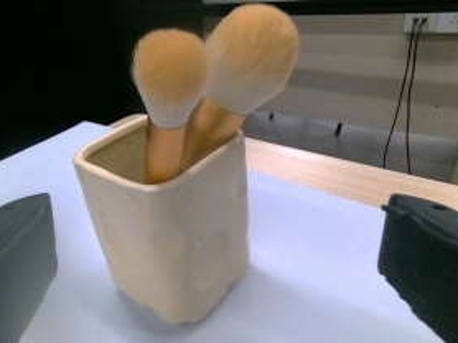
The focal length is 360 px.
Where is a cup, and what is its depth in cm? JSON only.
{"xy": [170, 225], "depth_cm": 17.9}
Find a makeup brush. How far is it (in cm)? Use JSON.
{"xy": [170, 63], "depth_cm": 12.9}
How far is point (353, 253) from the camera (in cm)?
25.9
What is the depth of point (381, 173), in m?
0.375
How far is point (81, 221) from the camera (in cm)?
33.8
